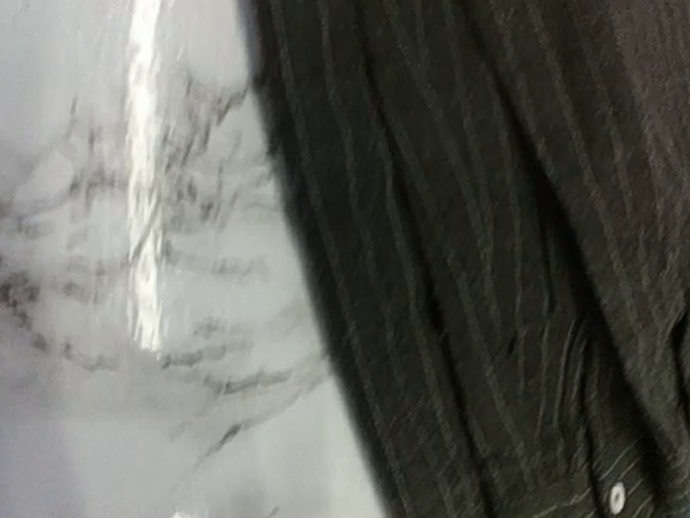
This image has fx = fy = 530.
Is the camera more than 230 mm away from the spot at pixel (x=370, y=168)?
Nope.
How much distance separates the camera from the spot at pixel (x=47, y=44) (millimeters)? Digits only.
89
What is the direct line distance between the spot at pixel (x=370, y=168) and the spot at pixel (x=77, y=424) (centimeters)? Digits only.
8.3
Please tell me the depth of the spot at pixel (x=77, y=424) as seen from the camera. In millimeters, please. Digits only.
96
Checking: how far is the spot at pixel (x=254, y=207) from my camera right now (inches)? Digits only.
4.5
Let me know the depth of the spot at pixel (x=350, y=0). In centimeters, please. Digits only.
10.8
